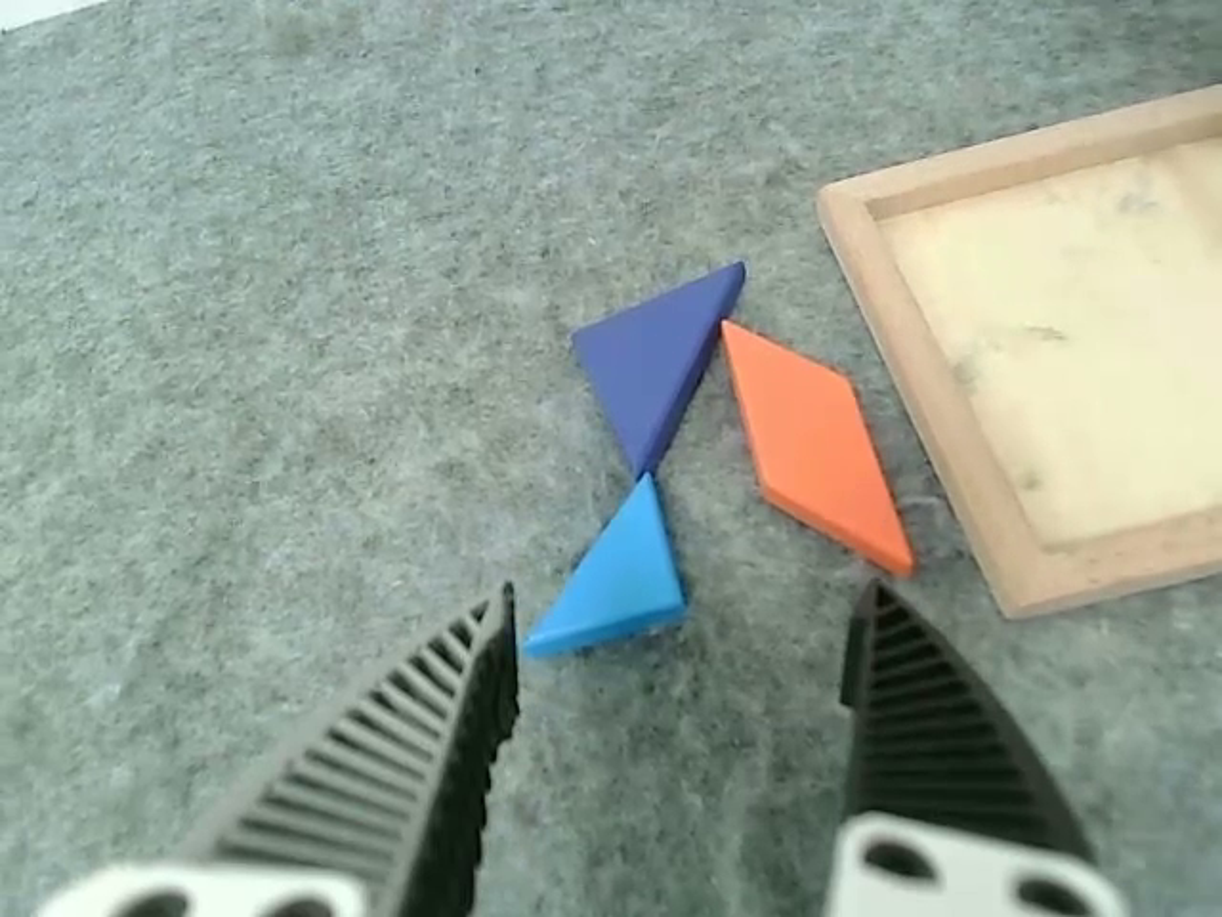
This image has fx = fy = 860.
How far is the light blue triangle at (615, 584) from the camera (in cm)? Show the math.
True size ~ 2.3 cm
Endpoints: (582, 560), (668, 624)
Apparent size = sqrt((668 - 582)**2 + (624 - 560)**2) = 107 px
Depth = focal length * true size / apparent size = 860 * 2.3 / 107 = 18.5 cm
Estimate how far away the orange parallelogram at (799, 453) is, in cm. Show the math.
True size ~ 2.7 cm
Endpoints: (754, 470), (867, 430)
Apparent size = sqrt((867 - 754)**2 + (470 - 430)**2) = 120 px
Depth = focal length * true size / apparent size = 860 * 2.7 / 120 = 19.4 cm
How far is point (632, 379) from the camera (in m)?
0.208
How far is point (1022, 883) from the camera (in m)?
0.075
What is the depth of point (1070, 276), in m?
0.208
